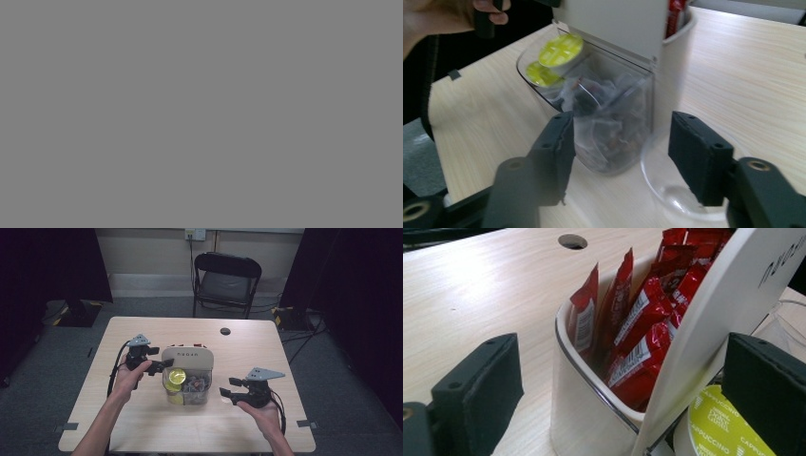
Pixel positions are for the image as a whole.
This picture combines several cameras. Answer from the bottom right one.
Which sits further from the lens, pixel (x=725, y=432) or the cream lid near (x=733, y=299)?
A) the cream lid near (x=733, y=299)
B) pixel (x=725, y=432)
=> B
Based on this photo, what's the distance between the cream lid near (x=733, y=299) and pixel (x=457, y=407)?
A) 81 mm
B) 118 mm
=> A
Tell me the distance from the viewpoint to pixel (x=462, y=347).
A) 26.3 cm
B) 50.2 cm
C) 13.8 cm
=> A
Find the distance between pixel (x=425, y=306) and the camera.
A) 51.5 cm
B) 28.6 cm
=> B
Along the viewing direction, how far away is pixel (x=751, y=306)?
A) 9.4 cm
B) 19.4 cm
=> A
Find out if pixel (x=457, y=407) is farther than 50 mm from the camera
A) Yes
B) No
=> A
